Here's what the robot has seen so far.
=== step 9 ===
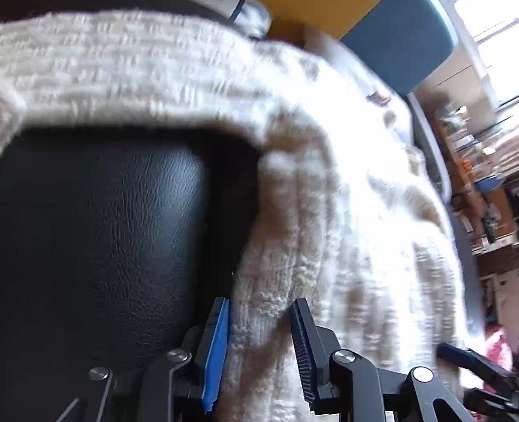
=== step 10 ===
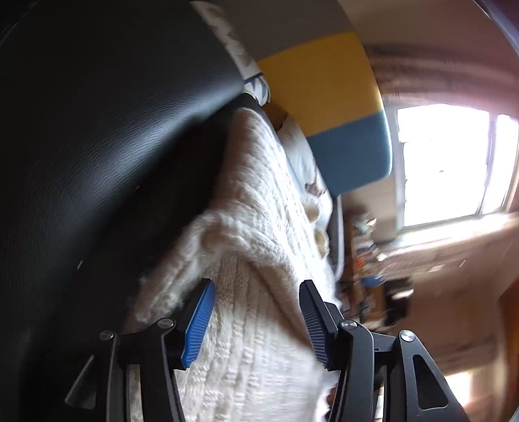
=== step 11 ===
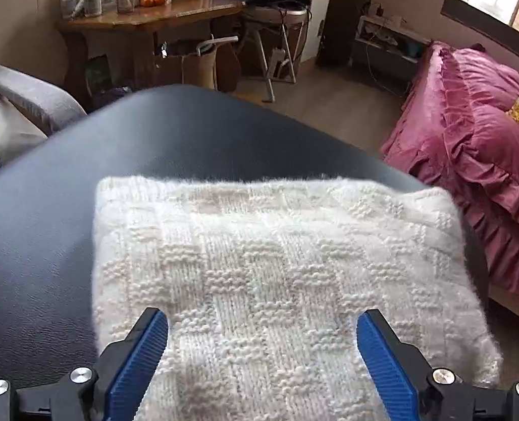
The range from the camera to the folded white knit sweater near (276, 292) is 0.153 m.
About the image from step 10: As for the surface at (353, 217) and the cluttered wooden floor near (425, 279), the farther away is the cluttered wooden floor near (425, 279).
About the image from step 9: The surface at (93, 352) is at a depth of 0.092 m.
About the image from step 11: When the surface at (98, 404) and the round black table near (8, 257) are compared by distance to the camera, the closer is the surface at (98, 404).
